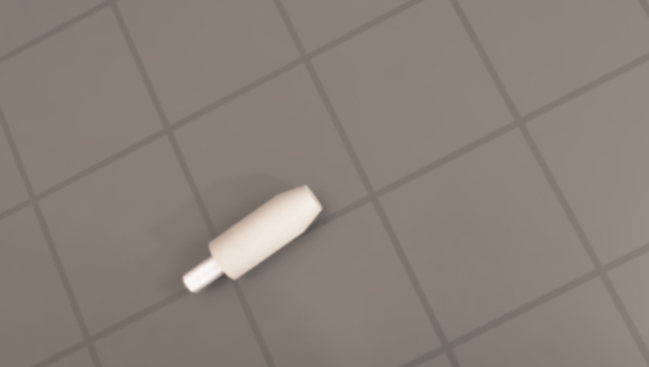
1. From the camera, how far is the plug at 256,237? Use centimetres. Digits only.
18.2
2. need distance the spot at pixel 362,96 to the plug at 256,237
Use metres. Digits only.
0.046
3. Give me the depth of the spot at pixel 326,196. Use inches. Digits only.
7.5
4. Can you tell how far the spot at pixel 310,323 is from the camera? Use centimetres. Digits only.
18.8
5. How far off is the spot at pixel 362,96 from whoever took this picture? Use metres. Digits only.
0.193
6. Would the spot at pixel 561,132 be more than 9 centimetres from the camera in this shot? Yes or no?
Yes.
